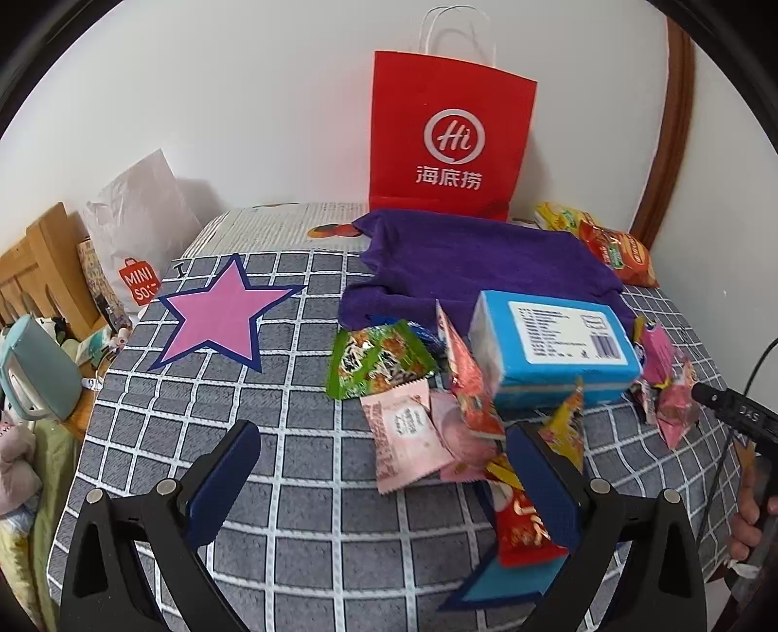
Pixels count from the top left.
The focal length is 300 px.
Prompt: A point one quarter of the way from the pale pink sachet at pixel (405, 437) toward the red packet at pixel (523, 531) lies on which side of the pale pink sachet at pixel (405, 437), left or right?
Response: right

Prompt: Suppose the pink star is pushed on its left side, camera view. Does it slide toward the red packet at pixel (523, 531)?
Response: yes

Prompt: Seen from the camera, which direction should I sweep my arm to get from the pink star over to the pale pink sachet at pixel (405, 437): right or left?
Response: right

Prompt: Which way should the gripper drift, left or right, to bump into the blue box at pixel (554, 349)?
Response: right

